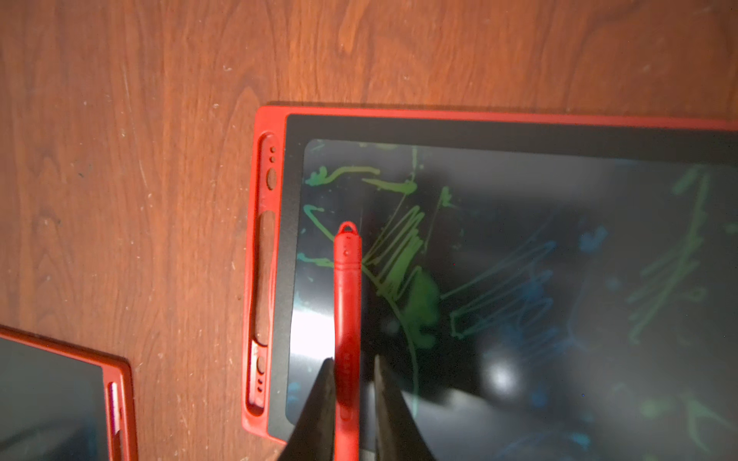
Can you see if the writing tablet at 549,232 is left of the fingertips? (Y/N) N
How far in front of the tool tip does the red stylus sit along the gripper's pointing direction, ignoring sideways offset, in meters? That'd be 0.012m.
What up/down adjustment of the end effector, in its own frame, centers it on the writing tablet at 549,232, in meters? 0.047m up in the tool frame.
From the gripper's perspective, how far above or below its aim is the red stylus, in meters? Estimate: 0.045m up.
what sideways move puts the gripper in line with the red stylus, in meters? Something like 0.005m to the left.
